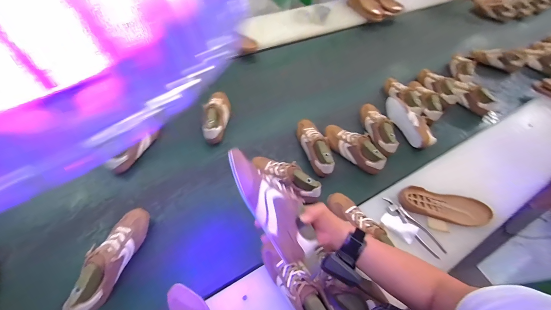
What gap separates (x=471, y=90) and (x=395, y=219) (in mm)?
775

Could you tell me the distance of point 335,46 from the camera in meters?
0.967

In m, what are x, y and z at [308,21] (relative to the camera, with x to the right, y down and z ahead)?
(0.195, -0.780, 1.380)

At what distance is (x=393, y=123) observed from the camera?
0.956 metres

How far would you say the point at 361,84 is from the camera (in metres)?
0.996

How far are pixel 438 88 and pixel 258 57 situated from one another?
2.621 ft

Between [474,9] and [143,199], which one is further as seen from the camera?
[474,9]

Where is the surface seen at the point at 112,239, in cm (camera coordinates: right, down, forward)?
(-39.6, 20.5, 57.4)

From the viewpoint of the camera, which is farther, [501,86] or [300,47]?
[501,86]

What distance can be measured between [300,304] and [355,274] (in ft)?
0.414

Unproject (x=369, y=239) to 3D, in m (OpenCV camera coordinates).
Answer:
(0.176, 0.159, 0.444)

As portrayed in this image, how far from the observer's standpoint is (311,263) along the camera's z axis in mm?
587

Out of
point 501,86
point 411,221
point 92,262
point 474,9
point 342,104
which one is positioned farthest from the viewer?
point 474,9

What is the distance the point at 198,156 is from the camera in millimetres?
793

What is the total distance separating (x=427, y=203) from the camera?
70.1cm

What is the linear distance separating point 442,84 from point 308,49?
0.593 meters

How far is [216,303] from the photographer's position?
0.552 meters

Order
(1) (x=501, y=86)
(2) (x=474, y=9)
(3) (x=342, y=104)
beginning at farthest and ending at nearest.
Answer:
1. (2) (x=474, y=9)
2. (1) (x=501, y=86)
3. (3) (x=342, y=104)

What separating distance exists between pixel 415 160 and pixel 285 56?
2.362 feet

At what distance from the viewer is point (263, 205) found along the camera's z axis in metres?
0.417

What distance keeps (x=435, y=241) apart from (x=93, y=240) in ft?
2.972

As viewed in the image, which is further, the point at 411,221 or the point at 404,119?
the point at 404,119

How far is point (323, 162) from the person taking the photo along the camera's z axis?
761mm
